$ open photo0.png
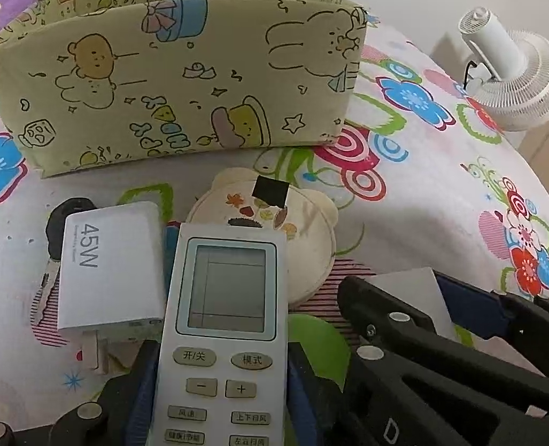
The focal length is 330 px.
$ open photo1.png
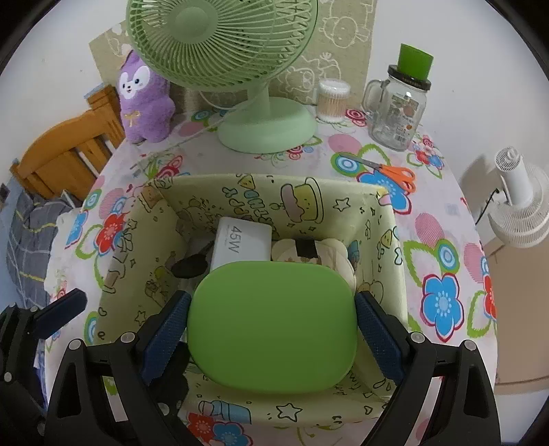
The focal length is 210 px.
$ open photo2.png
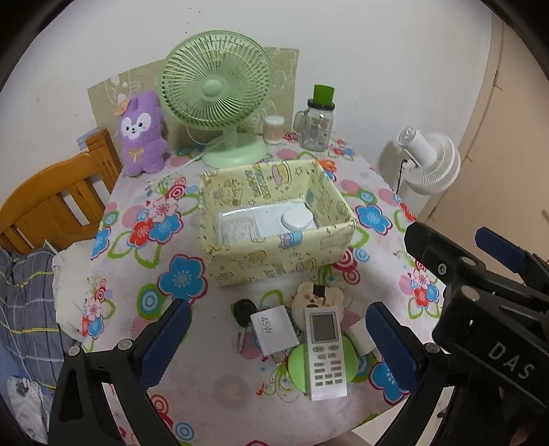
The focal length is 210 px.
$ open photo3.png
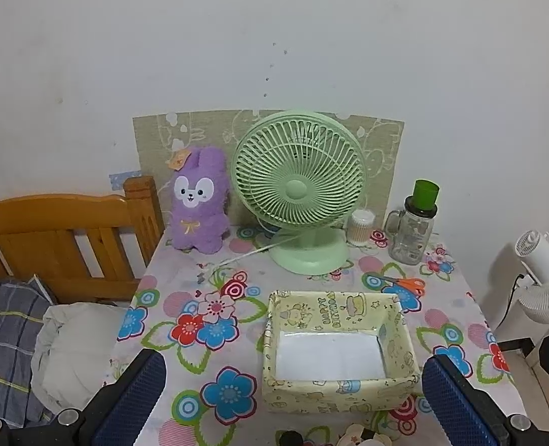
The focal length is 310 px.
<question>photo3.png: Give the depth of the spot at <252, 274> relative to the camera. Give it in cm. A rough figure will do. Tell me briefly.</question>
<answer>Roughly 62 cm from the viewpoint.</answer>
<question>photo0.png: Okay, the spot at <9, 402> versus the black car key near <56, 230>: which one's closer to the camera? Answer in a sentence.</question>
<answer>Pretty sure it's the spot at <9, 402>.</answer>
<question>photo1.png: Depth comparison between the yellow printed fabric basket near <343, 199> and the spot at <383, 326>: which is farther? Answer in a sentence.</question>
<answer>I think the yellow printed fabric basket near <343, 199>.</answer>
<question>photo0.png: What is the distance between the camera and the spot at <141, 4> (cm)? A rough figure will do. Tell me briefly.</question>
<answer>Looks like 11 cm.</answer>
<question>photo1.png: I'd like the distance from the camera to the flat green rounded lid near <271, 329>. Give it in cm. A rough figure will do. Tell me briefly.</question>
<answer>Roughly 10 cm from the viewpoint.</answer>
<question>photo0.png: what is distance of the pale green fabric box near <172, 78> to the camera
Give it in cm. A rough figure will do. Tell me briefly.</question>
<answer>14 cm from the camera.</answer>
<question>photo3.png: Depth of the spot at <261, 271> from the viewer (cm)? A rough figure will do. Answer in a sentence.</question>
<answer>The spot at <261, 271> sits about 63 cm away.</answer>
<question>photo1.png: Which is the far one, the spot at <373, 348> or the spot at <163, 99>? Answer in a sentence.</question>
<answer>The spot at <163, 99> sits farther back.</answer>
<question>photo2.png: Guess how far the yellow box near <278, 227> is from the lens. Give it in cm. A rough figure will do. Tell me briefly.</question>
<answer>Close to 36 cm.</answer>
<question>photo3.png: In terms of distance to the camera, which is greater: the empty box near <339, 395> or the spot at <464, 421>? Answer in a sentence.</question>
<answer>The empty box near <339, 395> sits farther back.</answer>
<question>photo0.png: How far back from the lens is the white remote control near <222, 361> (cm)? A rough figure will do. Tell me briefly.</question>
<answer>Somewhere near 10 cm.</answer>
